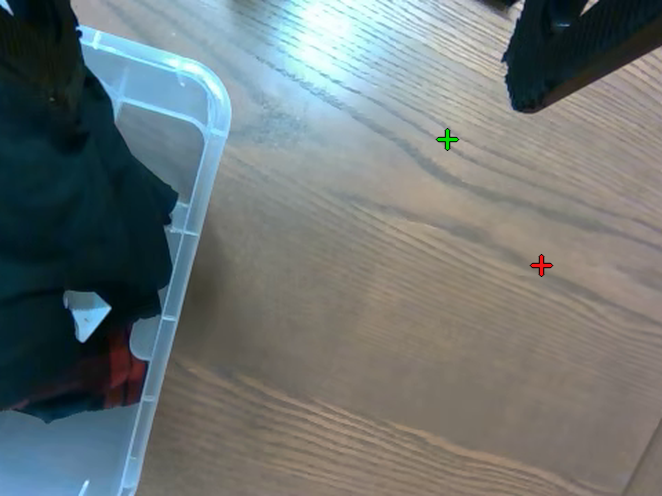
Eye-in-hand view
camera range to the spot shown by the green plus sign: 0.404 m.
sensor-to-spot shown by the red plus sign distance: 0.445 m.
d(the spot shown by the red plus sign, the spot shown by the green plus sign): 0.156 m.
